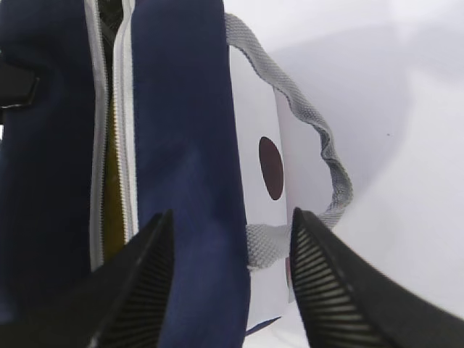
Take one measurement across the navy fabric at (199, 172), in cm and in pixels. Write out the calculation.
True size ≈ 4.3 cm
Edges: (138, 177), (239, 170)
Size in pixels = √((239 - 138)² + (177 - 170)²) = 101 px
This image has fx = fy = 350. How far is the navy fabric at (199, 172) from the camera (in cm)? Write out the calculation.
Distance = focal length × true size / size in pixels = 350 × 4.3 / 101 = 14.9 cm
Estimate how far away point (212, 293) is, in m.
0.142
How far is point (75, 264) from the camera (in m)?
0.190
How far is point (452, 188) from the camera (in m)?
0.299
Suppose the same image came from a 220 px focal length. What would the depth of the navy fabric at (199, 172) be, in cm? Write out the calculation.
Distance = focal length × true size / size in pixels = 220 × 4.3 / 101 = 9.4 cm
